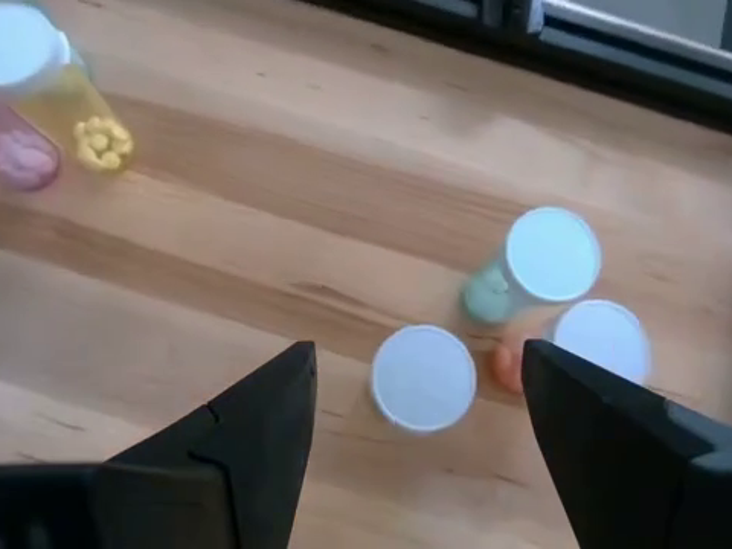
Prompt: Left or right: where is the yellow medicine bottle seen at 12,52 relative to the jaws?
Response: left

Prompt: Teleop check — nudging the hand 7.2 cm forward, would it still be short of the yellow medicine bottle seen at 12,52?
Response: nope

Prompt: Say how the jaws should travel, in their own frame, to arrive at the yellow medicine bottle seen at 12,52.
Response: left by 11.1 cm, up by 6.5 cm, forward by 4.9 cm

